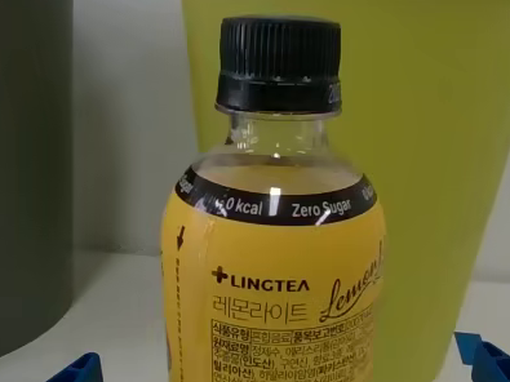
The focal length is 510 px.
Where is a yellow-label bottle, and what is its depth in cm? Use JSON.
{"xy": [274, 267], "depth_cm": 11.3}
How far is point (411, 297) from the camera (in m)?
0.26
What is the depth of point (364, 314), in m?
0.13
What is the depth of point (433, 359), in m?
0.30
